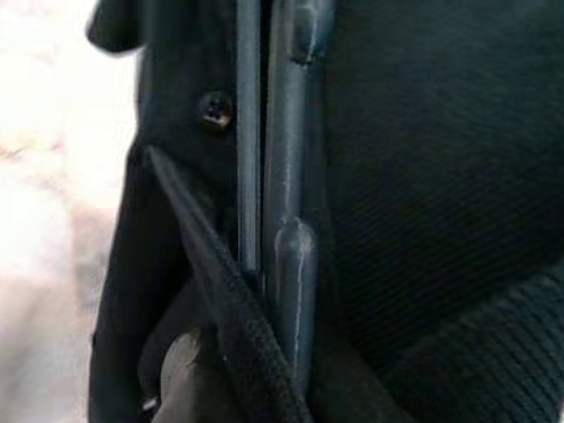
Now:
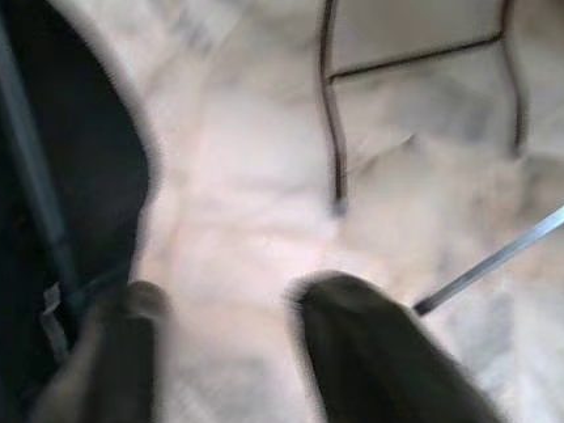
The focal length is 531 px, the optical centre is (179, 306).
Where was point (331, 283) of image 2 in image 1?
on the gripper
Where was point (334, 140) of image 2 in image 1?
out of view
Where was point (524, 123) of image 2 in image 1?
out of view
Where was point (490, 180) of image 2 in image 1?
out of view
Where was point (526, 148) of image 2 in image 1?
out of view
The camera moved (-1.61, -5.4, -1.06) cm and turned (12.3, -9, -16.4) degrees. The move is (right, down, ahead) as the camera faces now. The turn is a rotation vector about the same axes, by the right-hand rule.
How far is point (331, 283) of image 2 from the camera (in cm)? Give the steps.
In image 1: it moves with the camera, so can't triangulate
Depth by eye ≈ 9.8 cm
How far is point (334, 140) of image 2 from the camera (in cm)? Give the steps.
In image 1: out of view, so can't triangulate
Depth by eye ≈ 103.2 cm
